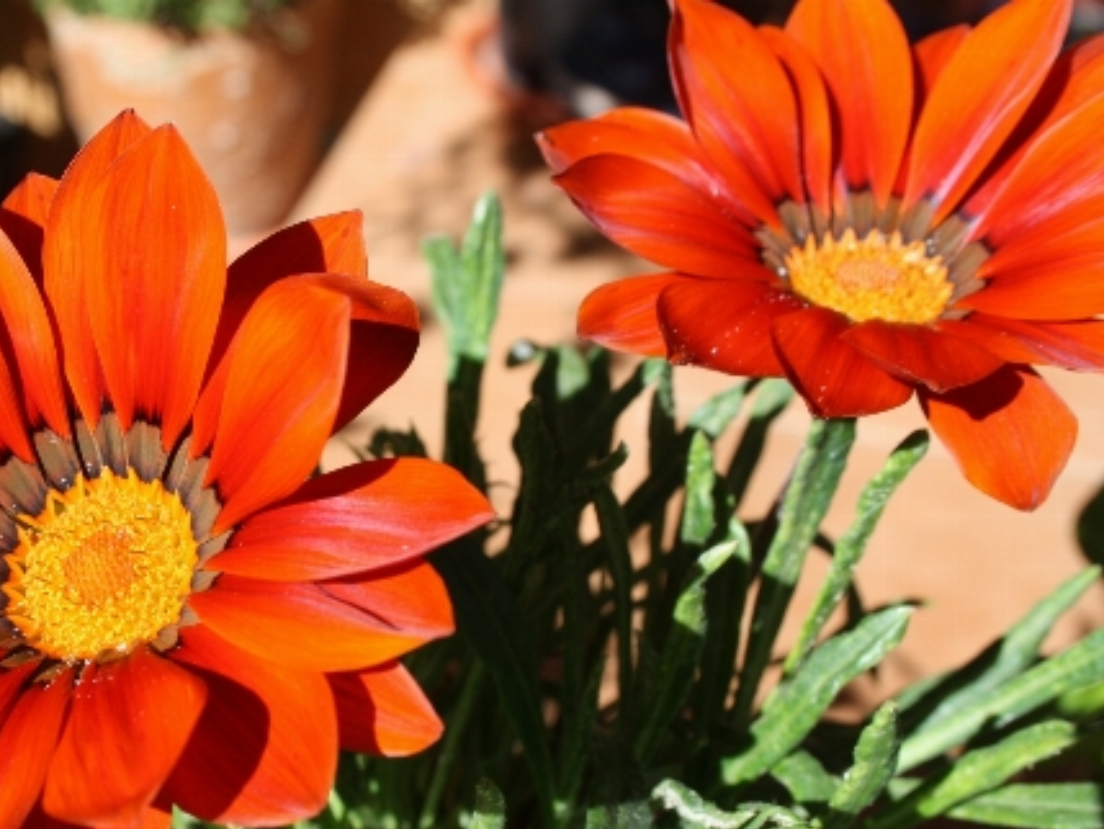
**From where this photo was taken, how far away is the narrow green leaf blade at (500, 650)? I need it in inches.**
9 in

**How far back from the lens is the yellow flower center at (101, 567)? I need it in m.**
0.22 m

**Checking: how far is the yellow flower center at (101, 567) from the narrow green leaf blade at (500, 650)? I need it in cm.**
4 cm

